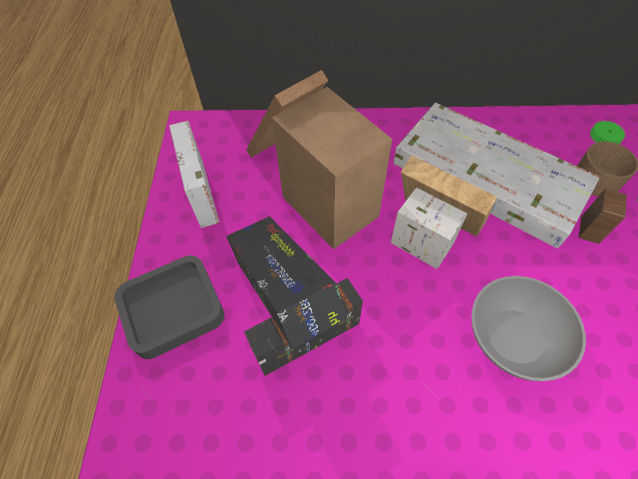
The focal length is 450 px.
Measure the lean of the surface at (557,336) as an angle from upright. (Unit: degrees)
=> About 46 degrees
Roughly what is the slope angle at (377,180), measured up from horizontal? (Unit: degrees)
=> About 90 degrees
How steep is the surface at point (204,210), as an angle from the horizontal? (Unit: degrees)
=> About 90 degrees
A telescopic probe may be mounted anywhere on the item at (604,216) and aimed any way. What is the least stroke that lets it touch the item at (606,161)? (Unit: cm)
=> About 4.3 cm
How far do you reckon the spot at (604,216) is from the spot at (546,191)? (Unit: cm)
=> About 7.1 cm
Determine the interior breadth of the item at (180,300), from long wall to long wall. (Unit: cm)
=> About 7.7 cm
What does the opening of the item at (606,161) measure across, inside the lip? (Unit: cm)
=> About 5.8 cm
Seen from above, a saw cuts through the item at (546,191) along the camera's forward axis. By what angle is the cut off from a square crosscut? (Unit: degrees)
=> About 37 degrees
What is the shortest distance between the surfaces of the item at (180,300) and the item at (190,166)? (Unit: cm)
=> About 5.5 cm
